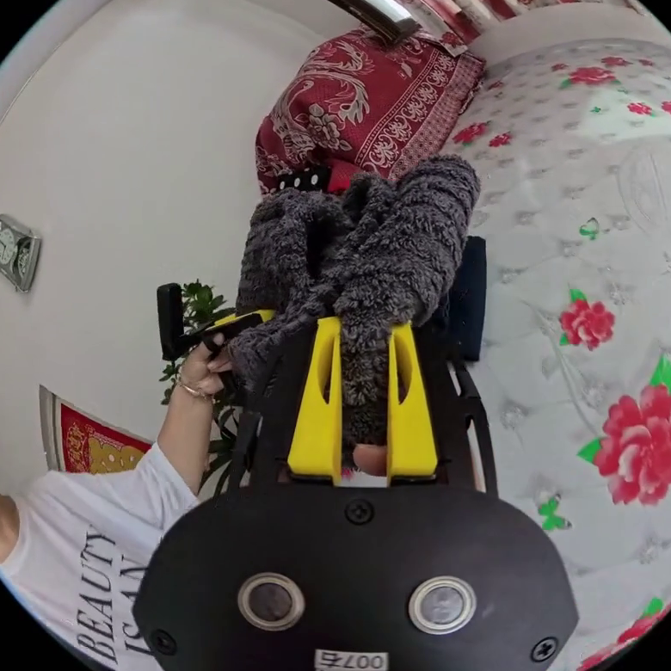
Along the optical axis, what's the offset from the point at (540,299) to the point at (254,200)? 809 millimeters
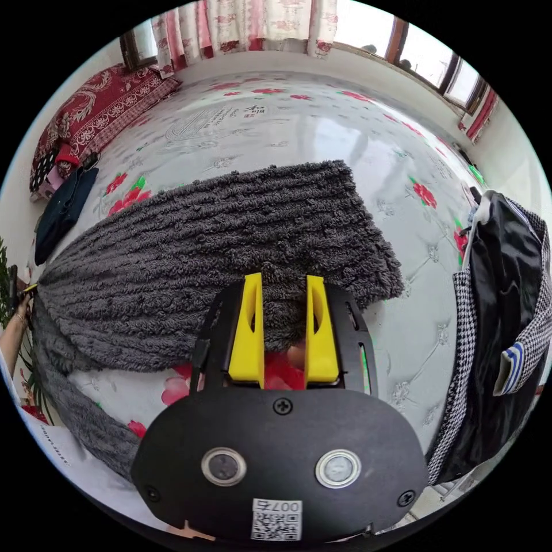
Along the optical axis, what's the offset from the point at (402,365) to the point at (282,155)? 91 millimeters
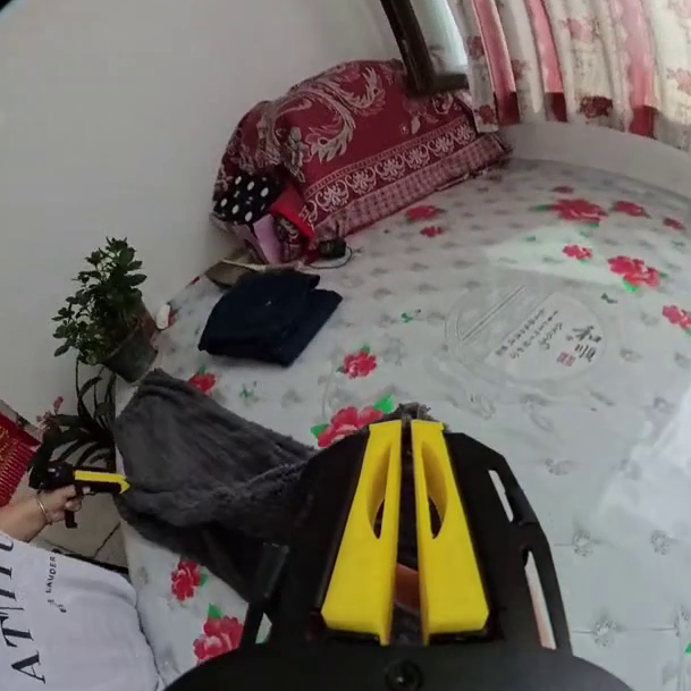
Along the optical axis, what's the offset from the point at (328,420) to the point at (171,421)? 135 millimeters
